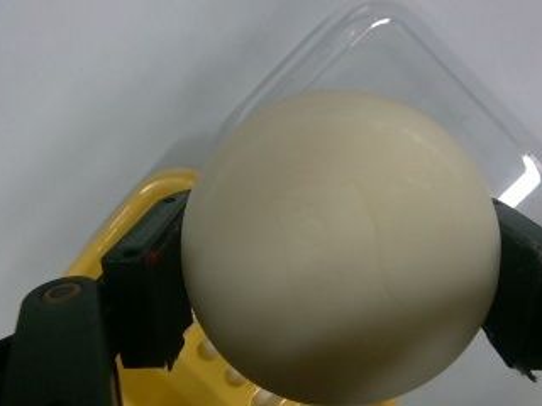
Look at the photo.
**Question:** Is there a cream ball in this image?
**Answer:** yes

